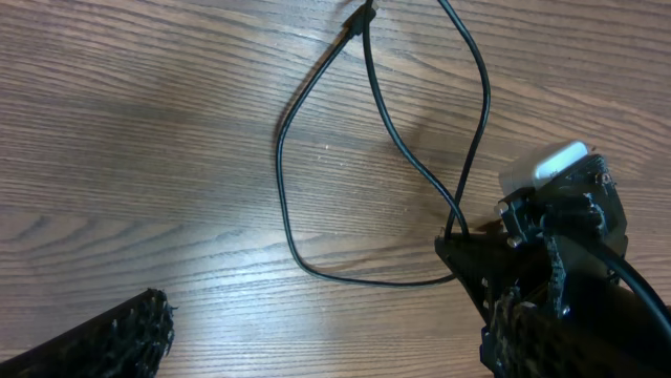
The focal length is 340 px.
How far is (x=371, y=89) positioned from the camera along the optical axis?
0.276 metres

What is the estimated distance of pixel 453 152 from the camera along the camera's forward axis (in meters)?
0.313

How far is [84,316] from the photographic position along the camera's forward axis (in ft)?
0.923

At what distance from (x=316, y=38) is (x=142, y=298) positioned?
0.222 m

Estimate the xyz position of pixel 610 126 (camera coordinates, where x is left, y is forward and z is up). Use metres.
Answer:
(-0.281, 0.345, 0.064)

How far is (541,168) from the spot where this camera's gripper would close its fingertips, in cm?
12.3

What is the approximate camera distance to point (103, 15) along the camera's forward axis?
0.219 metres

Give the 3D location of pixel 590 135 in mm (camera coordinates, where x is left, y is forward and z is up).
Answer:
(-259, 344, 54)

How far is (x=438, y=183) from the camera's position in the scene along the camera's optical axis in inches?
11.67

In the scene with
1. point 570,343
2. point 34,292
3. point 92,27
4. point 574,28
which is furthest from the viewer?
point 574,28

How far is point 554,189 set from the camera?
0.157 metres

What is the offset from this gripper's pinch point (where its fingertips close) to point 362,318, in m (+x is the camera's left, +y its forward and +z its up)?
(-0.027, 0.257, -0.100)

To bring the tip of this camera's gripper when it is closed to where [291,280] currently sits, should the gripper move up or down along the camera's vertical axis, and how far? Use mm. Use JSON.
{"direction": "down", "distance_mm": 51}

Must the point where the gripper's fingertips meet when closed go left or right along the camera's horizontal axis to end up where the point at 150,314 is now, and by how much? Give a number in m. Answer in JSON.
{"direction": "left", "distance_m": 0.047}

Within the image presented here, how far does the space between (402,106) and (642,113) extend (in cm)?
27.0

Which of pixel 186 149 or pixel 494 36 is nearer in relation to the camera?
pixel 186 149

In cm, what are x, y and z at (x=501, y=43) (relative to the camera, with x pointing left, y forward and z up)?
(-14.1, 28.9, 12.5)

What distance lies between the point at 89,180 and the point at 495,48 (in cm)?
34.0

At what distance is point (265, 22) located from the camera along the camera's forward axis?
24.2 centimetres

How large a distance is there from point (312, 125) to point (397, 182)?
0.308 feet

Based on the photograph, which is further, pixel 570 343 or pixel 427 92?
pixel 427 92

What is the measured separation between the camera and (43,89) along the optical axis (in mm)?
224

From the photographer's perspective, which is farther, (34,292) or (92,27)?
(34,292)

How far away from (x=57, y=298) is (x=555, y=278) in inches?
13.87

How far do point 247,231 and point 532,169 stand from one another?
218 millimetres

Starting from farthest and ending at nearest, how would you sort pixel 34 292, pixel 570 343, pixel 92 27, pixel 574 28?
pixel 574 28 > pixel 34 292 > pixel 92 27 > pixel 570 343

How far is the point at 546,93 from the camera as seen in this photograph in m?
0.315
